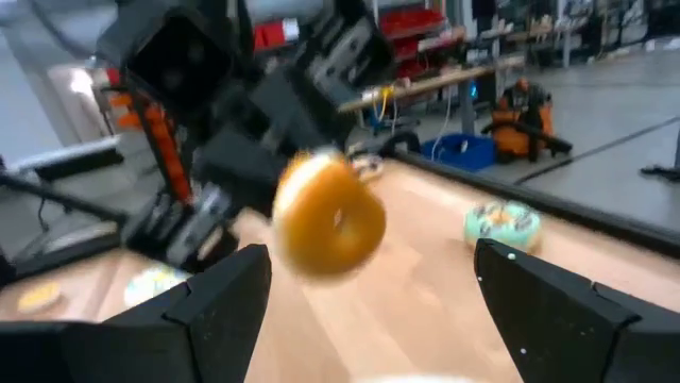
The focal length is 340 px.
To push the teal-iced sprinkled donut located at (502,221) out of the shot without it ever being centred, should the camera turn right or left?
Options: right | left
left
If a laser pointer's dot moved from the orange donut located at (329,212) to the teal-iced sprinkled donut located at (502,221) on a screen displaying this picture, would it travel left or right?
Options: right | left
right
